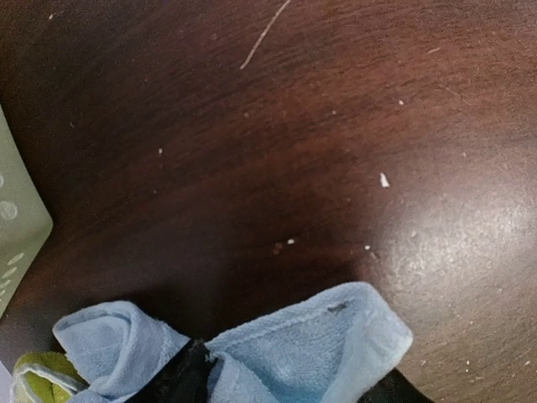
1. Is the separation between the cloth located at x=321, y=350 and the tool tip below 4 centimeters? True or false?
true
